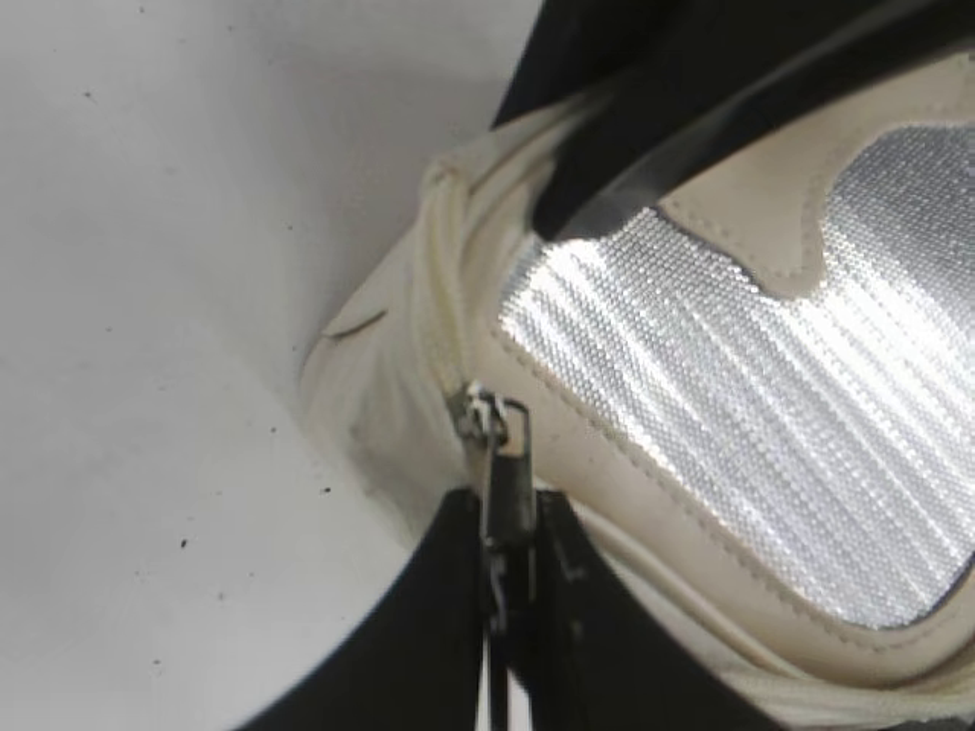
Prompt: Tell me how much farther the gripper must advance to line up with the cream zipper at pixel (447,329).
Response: 5 mm

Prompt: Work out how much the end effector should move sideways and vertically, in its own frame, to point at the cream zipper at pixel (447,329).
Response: left by 9 mm, up by 38 mm

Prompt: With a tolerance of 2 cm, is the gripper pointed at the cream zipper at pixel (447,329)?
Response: no

